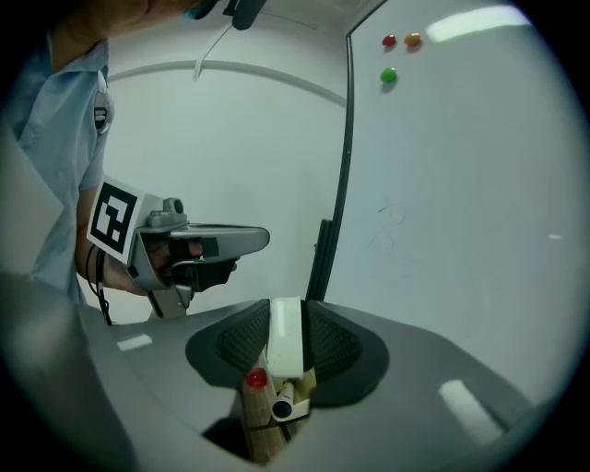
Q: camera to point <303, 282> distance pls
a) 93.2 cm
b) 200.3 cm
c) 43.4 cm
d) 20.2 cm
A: a) 93.2 cm
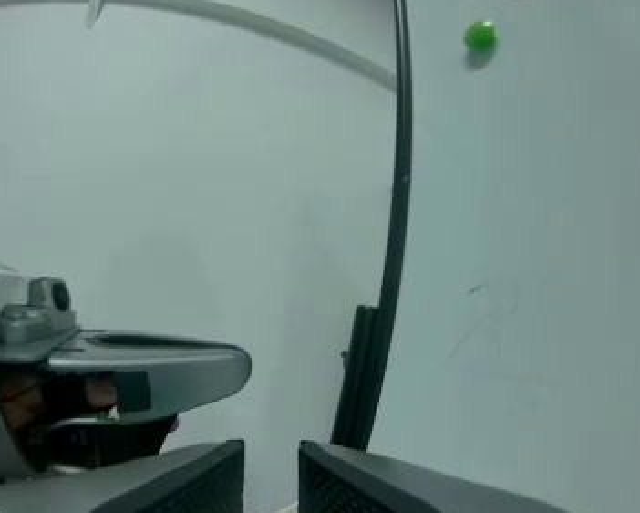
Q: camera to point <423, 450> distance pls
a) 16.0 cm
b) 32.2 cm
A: a) 16.0 cm
